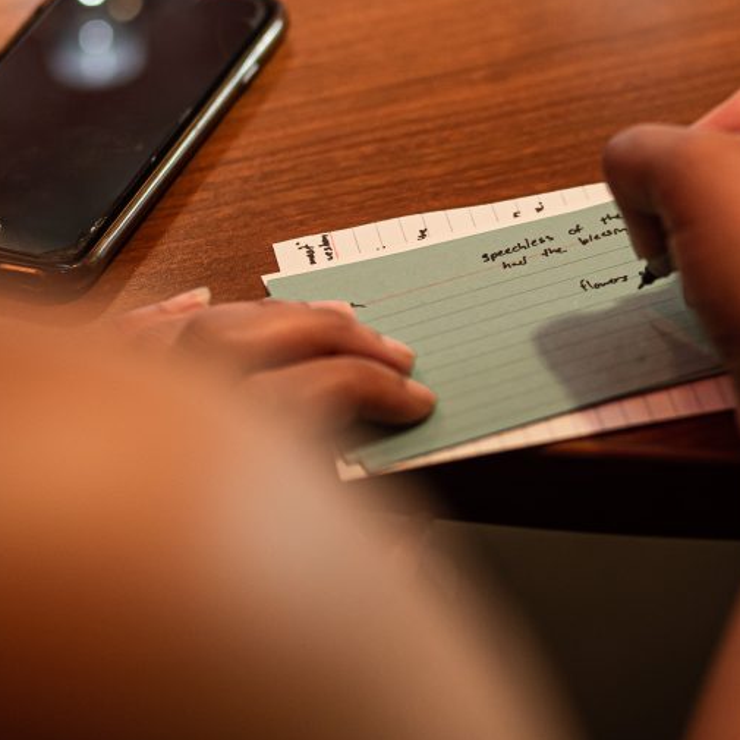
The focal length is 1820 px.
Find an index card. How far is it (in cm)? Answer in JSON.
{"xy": [516, 326], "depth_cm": 50.9}
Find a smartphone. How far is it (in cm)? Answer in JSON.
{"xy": [72, 129], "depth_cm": 55.0}
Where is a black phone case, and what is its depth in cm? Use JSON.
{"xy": [119, 211], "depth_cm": 52.6}
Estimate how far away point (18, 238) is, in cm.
52.0
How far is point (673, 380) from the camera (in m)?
0.488
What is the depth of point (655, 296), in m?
0.513
